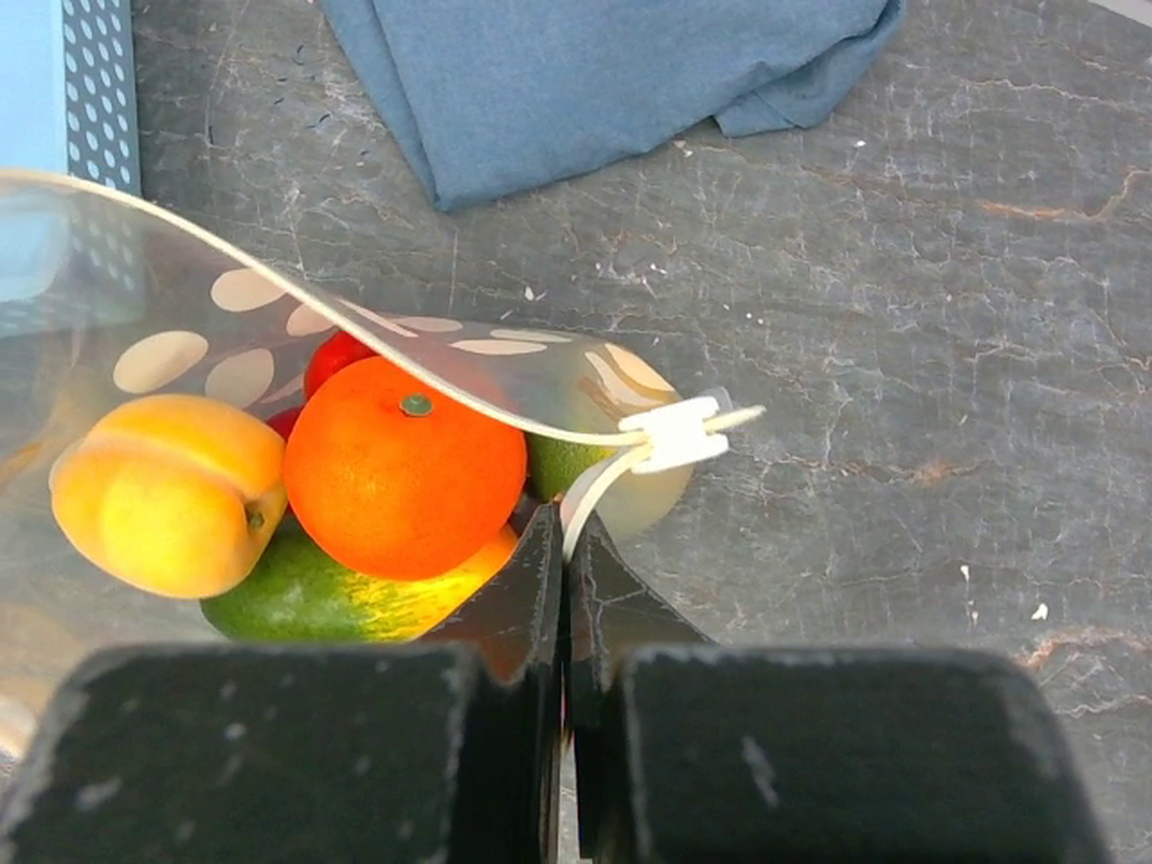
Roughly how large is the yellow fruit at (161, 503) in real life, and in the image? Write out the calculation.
Actual span ≈ 5.8 cm
Endpoints: (119, 579), (218, 401)
Span in pixels = √((218 - 119)² + (579 - 401)²) = 204 px
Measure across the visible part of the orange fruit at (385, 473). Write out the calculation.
Actual span ≈ 7.0 cm
Endpoints: (295, 425), (496, 532)
Span in pixels = √((496 - 295)² + (532 - 425)²) = 228 px
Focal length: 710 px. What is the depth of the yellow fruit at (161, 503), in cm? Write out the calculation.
Distance from the camera = focal length × actual span / span in pixels = 710 × 5.8 / 204 = 20.2 cm
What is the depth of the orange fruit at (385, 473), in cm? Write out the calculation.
Distance from the camera = focal length × actual span / span in pixels = 710 × 7.0 / 228 = 21.8 cm
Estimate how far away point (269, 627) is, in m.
0.234
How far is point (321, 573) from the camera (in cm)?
23.4
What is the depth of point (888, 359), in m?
0.400
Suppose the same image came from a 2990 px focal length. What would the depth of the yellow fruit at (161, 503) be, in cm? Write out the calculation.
Distance from the camera = focal length × actual span / span in pixels = 2990 × 5.8 / 204 = 85.0 cm
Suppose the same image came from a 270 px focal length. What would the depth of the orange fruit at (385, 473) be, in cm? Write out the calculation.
Distance from the camera = focal length × actual span / span in pixels = 270 × 7.0 / 228 = 8.3 cm
